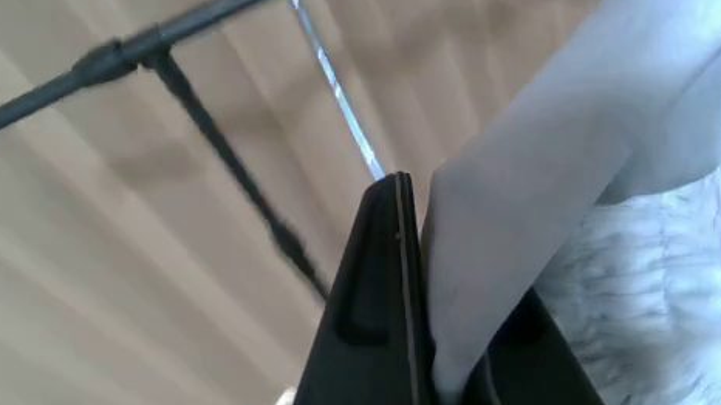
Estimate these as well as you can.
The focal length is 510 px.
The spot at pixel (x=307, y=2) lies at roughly 0.71 metres from the camera.
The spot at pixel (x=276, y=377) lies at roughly 1.30 metres from the camera.
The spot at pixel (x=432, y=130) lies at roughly 0.90 metres from the camera.
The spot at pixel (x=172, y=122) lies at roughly 0.79 metres from the camera.
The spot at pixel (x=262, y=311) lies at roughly 1.12 metres from the camera.
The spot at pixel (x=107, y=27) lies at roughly 0.68 metres from the camera.
